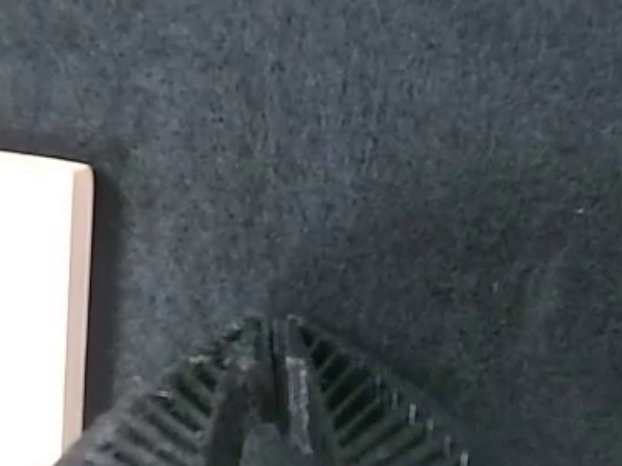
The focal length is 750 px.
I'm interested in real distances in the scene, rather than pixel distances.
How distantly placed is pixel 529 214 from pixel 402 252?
21 millimetres

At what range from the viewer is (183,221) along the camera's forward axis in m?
0.122

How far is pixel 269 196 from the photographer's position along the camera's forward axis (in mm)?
120

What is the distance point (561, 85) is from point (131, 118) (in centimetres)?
6.6

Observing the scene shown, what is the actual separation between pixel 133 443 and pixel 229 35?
0.199 feet

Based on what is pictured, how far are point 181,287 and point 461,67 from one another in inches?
2.23

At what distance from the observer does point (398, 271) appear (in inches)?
4.73

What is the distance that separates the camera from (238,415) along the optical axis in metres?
0.105

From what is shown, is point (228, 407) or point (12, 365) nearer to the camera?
point (228, 407)

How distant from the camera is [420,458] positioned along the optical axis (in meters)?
0.093

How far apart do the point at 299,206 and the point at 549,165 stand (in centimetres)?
3.9

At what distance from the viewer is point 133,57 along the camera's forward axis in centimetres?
11.7

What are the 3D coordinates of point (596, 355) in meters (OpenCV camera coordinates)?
(0.046, 0.020, 0.120)

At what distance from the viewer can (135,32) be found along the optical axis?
11.6cm

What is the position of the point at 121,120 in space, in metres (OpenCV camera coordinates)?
(-0.030, -0.018, 0.119)

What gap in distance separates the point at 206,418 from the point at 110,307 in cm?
3.5

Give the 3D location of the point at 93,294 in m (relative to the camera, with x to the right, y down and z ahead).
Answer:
(-0.036, 0.010, 0.125)

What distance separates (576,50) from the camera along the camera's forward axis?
0.112 meters

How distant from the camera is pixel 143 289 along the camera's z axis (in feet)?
0.408

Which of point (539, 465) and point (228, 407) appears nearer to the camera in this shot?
point (228, 407)

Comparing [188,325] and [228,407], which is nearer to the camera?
[228,407]
